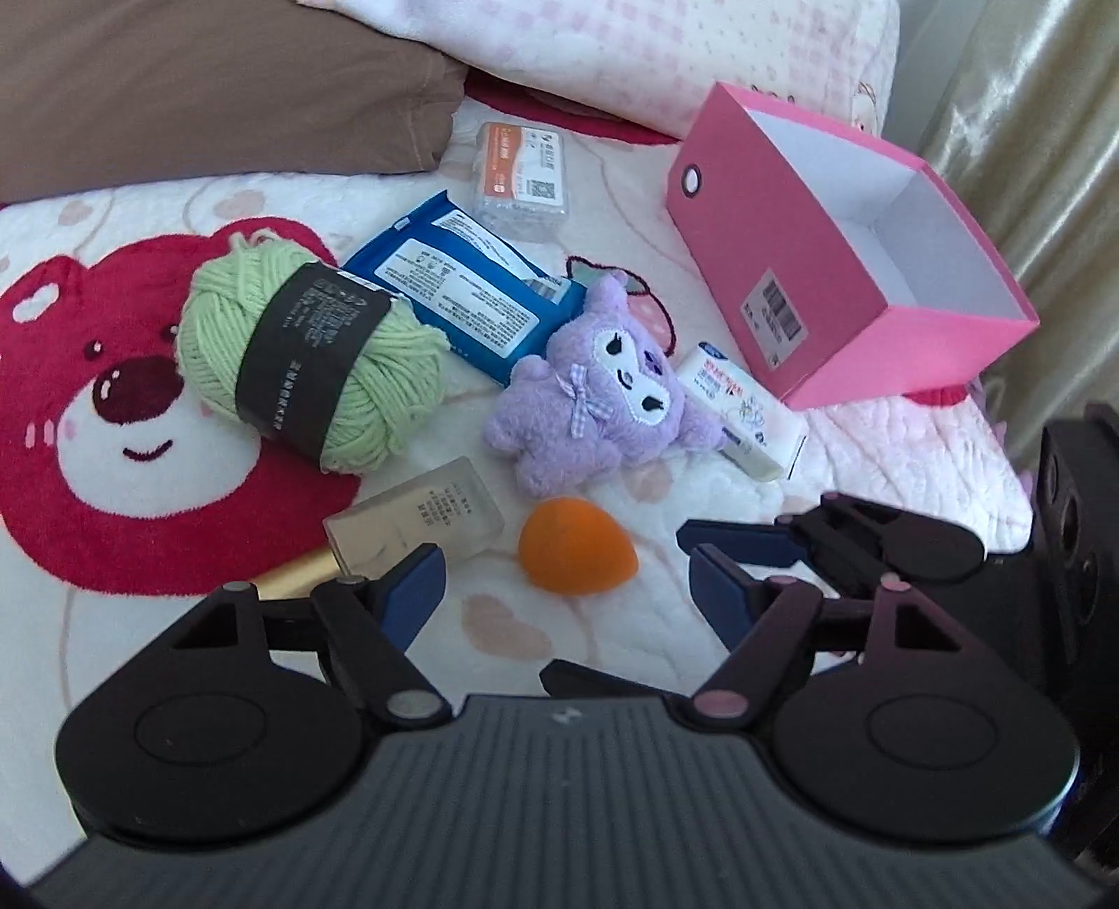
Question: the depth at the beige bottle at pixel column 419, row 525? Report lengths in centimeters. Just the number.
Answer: 18.7

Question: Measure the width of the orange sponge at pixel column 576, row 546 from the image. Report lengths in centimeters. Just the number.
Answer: 5.0

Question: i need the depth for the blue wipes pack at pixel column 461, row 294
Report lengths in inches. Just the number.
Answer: 9.9

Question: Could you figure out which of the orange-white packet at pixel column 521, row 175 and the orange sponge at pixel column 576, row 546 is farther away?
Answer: orange-white packet

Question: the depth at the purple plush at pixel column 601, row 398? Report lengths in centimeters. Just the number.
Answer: 22.9

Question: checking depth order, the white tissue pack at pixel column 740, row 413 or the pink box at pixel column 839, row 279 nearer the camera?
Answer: pink box

